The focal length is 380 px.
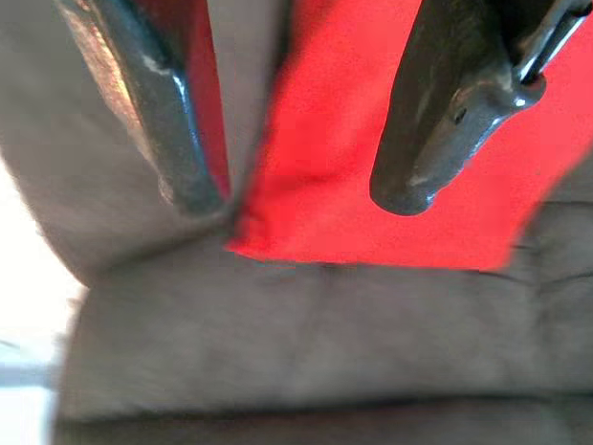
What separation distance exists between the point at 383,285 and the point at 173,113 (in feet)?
1.648

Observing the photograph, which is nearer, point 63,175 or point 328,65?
point 328,65

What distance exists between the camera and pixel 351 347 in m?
0.503

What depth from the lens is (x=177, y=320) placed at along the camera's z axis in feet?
1.470

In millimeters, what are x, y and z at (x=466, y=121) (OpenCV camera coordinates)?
(28, -16, 61)

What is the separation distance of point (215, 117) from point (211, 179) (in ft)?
0.043

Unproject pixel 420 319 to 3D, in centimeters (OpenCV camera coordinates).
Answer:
(17.7, 13.8, 53.9)

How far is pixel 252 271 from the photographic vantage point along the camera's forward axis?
0.479 metres

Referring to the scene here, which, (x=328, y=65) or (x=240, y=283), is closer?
(x=328, y=65)

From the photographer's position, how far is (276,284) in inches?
19.15

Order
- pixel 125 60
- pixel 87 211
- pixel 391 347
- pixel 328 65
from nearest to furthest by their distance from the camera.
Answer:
pixel 125 60, pixel 328 65, pixel 87 211, pixel 391 347

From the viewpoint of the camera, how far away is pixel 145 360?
441 millimetres

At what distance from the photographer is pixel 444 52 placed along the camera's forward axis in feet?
0.204

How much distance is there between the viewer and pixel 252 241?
43.3 cm

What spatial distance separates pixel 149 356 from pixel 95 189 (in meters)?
0.200

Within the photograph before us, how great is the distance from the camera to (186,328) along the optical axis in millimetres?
449

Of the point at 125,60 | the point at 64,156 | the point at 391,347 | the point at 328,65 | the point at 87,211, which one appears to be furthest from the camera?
the point at 391,347

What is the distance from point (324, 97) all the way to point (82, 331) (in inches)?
14.91

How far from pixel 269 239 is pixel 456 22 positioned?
371mm

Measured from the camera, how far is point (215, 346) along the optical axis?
456mm

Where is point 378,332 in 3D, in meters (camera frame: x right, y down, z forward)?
(0.111, 0.150, 0.516)

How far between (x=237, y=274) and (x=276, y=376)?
0.451 feet

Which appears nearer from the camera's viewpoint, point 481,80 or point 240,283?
point 481,80
